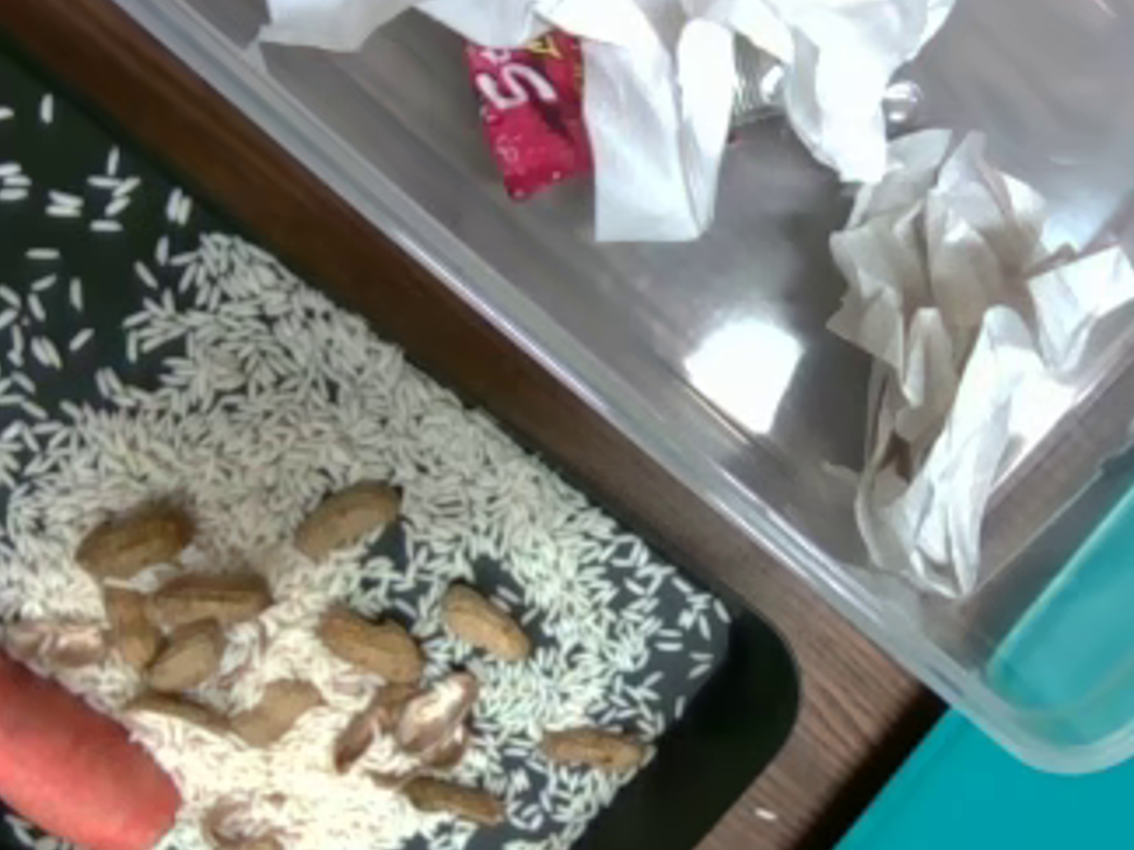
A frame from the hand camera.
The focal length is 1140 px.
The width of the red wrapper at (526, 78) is 0.8 inches.
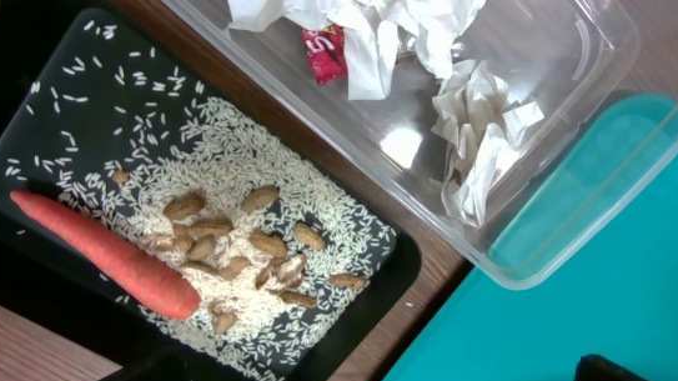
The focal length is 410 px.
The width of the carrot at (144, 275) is 0.9 inches.
